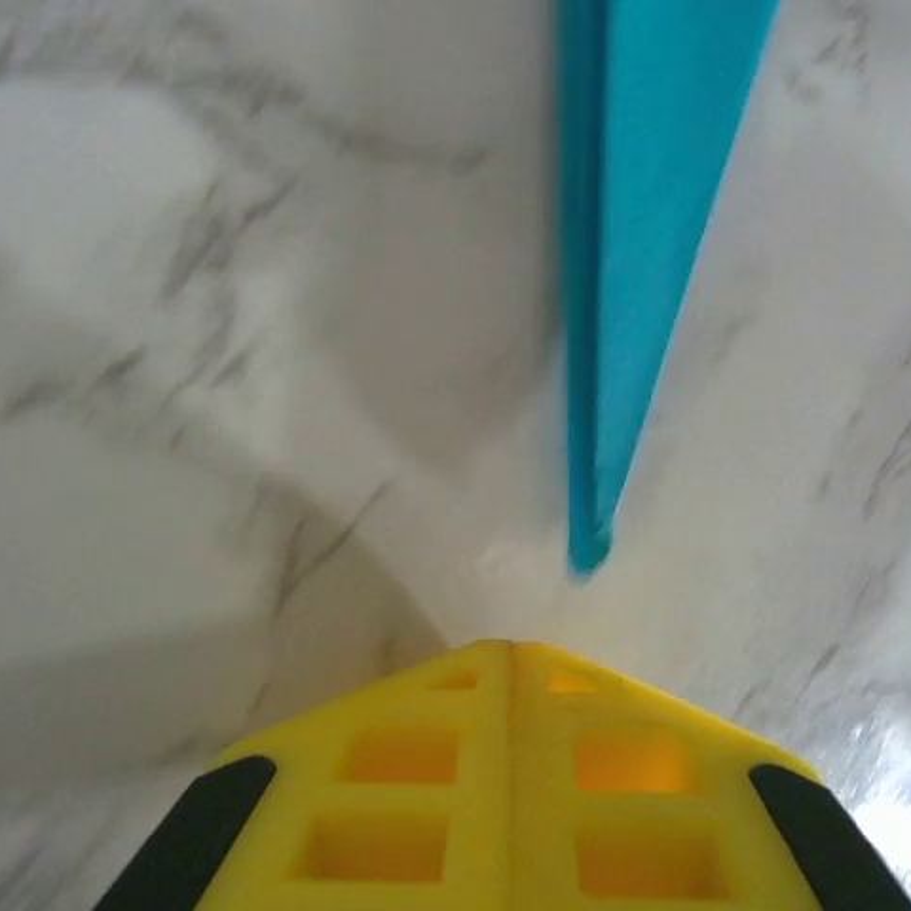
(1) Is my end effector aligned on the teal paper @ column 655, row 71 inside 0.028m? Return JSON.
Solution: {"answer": false}
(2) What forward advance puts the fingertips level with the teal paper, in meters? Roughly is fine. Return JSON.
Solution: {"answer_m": 0.03}
